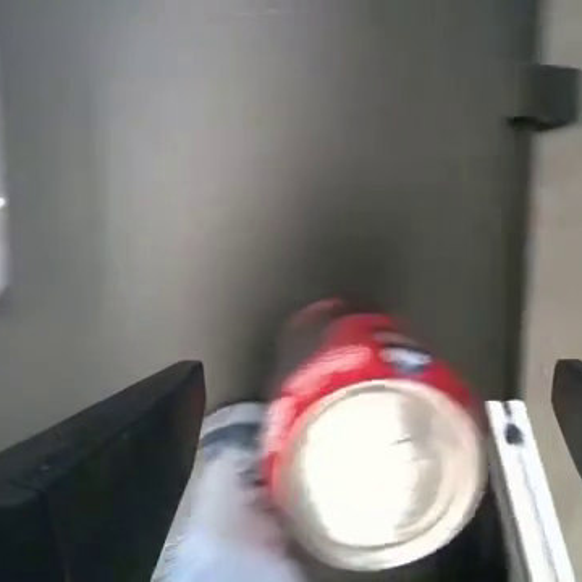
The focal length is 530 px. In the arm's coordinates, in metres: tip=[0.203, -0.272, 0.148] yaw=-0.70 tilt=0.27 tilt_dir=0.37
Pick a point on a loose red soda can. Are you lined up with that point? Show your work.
Loose red soda can: pixel (372, 450)
Where the gripper would land: (359, 351)
Gap right in the image ≈ 0.002 m
Gap up in the image ≈ -0.026 m
Image right, in the arm's axes = (cos(yaw), sin(yaw)) = (cos(-0.70), sin(-0.70)) = (0.765, -0.644)
Image up, in the arm's axes = (-sin(yaw), cos(yaw)) = (0.644, 0.765)
Move = gap right × image right + gap up × image up = 0.002 × (0.765, -0.644) + (-0.026) × (0.644, 0.765) = (-0.015, -0.021) m
Target = tip + move = (0.203, -0.272) + (-0.015, -0.021) = (0.188, -0.293) m
Length of the move = √((-0.015)² + (-0.021)²) = 0.026 m
Lined up (within 0.02 m)? 0.026 ≥ 0.02, so no
